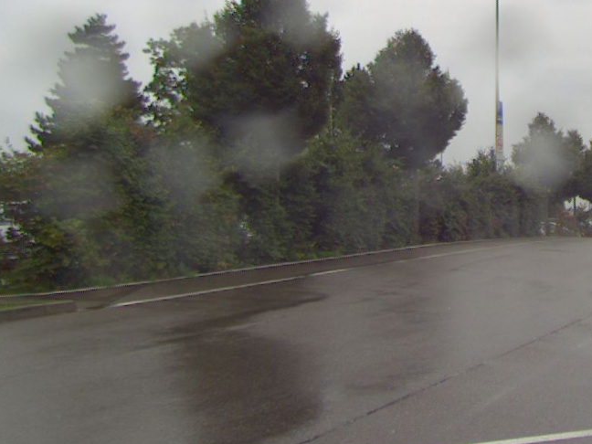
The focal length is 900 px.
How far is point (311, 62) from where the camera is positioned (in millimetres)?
20273

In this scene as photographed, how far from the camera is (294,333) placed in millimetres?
9575

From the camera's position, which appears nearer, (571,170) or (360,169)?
(360,169)

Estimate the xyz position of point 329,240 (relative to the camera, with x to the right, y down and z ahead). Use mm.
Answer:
(845, 435, 22205)

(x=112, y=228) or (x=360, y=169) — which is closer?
(x=112, y=228)

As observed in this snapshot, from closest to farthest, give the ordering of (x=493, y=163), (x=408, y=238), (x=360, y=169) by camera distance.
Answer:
1. (x=360, y=169)
2. (x=408, y=238)
3. (x=493, y=163)

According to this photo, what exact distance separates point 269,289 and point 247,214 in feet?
6.91

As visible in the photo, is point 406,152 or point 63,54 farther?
point 63,54

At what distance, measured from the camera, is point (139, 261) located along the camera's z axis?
53.6 ft

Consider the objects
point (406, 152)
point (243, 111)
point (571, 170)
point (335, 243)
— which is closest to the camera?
point (243, 111)

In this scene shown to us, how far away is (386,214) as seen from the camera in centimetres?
2491

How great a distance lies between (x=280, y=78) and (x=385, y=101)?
6796 millimetres

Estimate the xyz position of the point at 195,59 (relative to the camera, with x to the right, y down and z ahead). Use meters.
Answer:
(-2.14, -3.48, 21.13)

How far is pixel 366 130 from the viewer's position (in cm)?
2683

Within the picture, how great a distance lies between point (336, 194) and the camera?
73.1 feet

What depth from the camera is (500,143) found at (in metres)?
35.1

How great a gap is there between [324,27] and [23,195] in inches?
320

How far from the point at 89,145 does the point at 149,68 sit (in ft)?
181

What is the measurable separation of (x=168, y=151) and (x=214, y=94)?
2.88 metres

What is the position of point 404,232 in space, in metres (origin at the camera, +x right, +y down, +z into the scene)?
(3.04, 0.30, 25.57)

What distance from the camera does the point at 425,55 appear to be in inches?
1094

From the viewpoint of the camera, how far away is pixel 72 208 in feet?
50.2

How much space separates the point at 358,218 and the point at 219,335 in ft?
21.1
